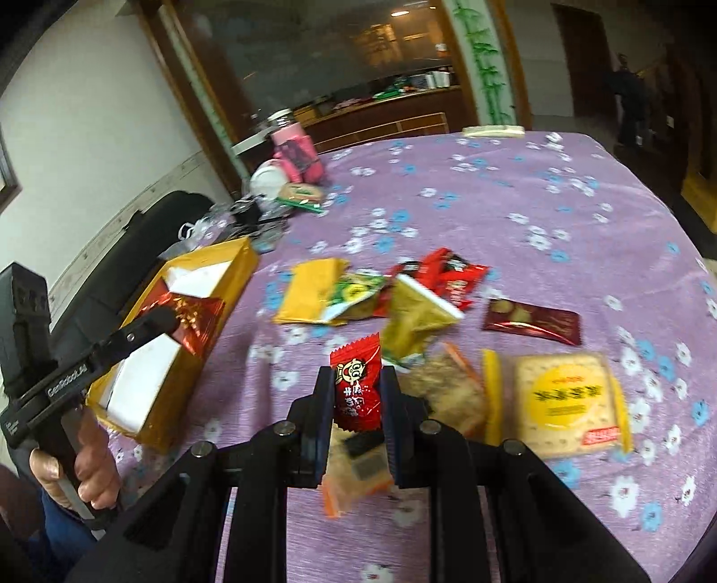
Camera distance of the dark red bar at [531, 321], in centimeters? Approximately 17.4cm
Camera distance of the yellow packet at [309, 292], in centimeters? Approximately 25.7cm
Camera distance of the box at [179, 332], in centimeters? Approximately 17.3cm
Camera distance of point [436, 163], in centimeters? Approximately 44.1cm
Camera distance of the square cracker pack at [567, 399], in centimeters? Approximately 12.0cm
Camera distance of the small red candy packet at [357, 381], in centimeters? Approximately 11.4cm
